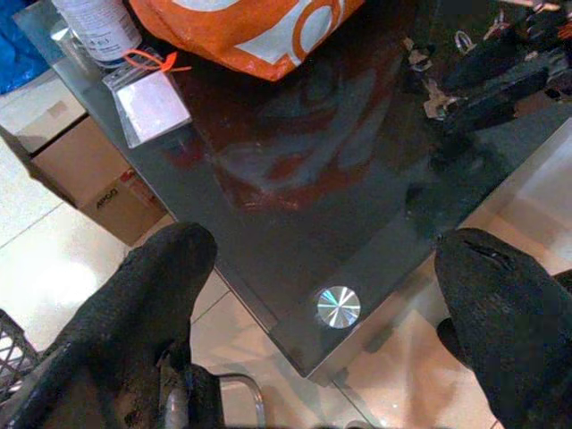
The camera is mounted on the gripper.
Prompt: What's the 3D distance the point at <558, 376> to the point at <172, 256>? Roughly is fine.
Response: Approximately 0.07 m.

Prompt: Range to the point at <558, 376>? Roughly is fine.
Response: Approximately 0.06 m.

Prompt: From where the camera stands, is the point at <390, 384> or the point at <493, 323> closer?
Response: The point at <493, 323>.

Prompt: The point at <172, 256> is it farther from camera than the point at <429, 161>?
Response: No.

Prompt: Along the viewing direction, how far away is the point at <325, 131>? Roughly is fine.
Response: Approximately 0.30 m.

Prompt: Depth estimate for the point at <473, 112>, please. Roughly is fine.
Response: Approximately 0.25 m.

